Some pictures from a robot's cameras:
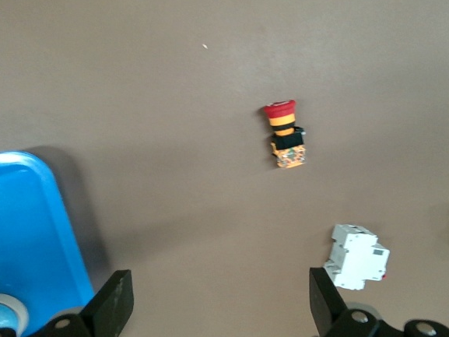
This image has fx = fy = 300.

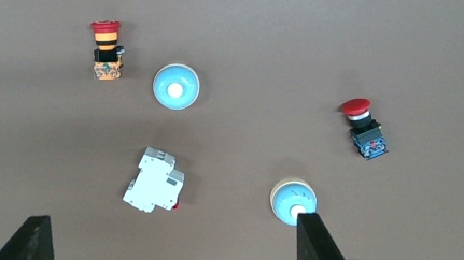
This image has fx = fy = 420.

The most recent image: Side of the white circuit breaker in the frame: left.
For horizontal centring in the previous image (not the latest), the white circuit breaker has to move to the left.
